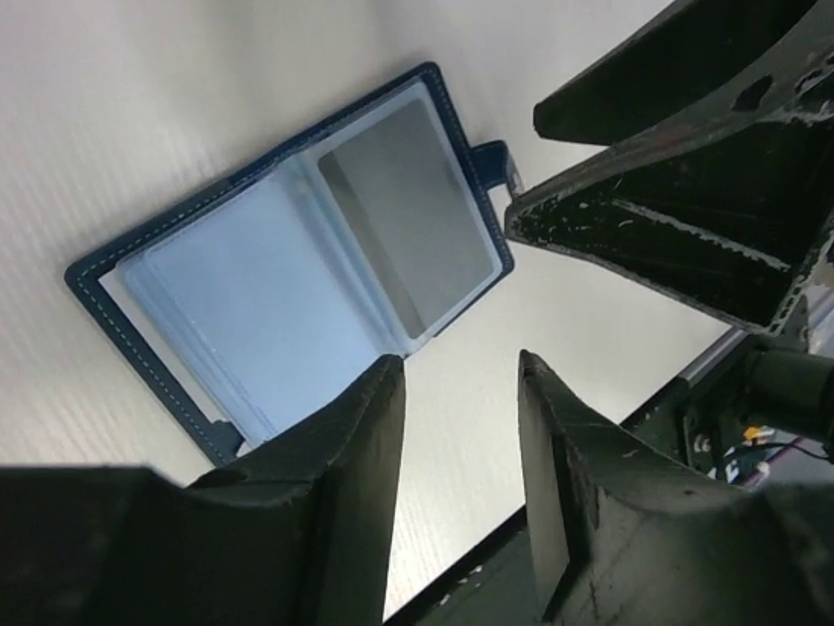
Input: How far apart are the jaw tips and the card holder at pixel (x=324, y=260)?
Output: 9.3cm.
